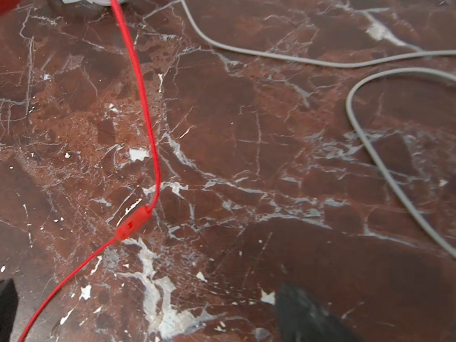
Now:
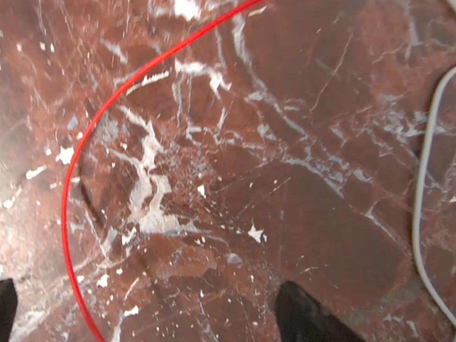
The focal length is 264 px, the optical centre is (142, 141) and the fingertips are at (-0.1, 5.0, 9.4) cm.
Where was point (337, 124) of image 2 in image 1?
[285, 173]
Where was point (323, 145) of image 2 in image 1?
[284, 193]
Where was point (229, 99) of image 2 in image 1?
[190, 195]
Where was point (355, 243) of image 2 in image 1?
[375, 266]
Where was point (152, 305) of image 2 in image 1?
out of view
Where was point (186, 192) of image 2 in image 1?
[189, 284]
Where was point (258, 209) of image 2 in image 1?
[258, 273]
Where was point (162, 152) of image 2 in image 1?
[156, 257]
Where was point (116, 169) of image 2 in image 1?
[126, 287]
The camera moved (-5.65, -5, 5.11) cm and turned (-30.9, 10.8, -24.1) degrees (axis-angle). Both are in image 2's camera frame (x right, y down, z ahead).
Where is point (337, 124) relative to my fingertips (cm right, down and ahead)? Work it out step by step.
In image 1: (285, 173)
Lens distortion: small
Without the rotation = (285, 173) rotated by (30.9, -10.8, 24.1) degrees = (235, 77)
Disparity in x = 235 - 337 = -102 px
Pixels from centre = 235 - 142 = 93 px
Depth = (focal length · move right - pixels from centre · move ahead) / disparity = (264 · (-5.65) - 93 · 5.11) / (-102) = (-1491.6 - 475.23) / (-102) = -1966.83 / (-102) = 19.3 cm
Right of the camera = (x - centre x) · depth / focal length = (337 - 142) · 19.3 / 264 = 14.3 cm
Down from the camera = (y - centre y) · depth / focal length = (124 - 141) · 19.3 / 264 = -1.2 cm
From the fingertips = (right, down, depth) - fingertips = (14.3, -1.2, 19.3) - (-0.1, 5.0, 9.4) = (14.4, -6.2, 9.9) cm
Between the fingers? no
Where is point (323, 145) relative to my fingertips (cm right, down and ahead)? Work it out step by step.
In image 1: (284, 193)
Lens distortion: small
Without the rotation = (284, 193) rotated by (30.9, -10.8, 24.1) degrees = (223, 93)
Disparity in x = 223 - 323 = -100 px
Pixels from centre = 223 - 142 = 81 px
Depth = (focal length · move right - pixels from centre · move ahead) / disparity = (264 · (-5.65) - 81 · 5.11) / (-100) = (-1491.6 - 413.91) / (-100) = -1905.51 / (-100) = 19.1 cm
Right of the camera = (x - centre x) · depth / focal length = (323 - 142) · 19.1 / 264 = 13.1 cm
Down from the camera = (y - centre y) · depth / focal length = (145 - 141) · 19.1 / 264 = 0.3 cm
From the fingertips = (right, down, depth) - fingertips = (13.1, 0.3, 19.1) - (-0.1, 5.0, 9.4) = (13.2, -4.7, 9.7) cm
Between the fingers? no
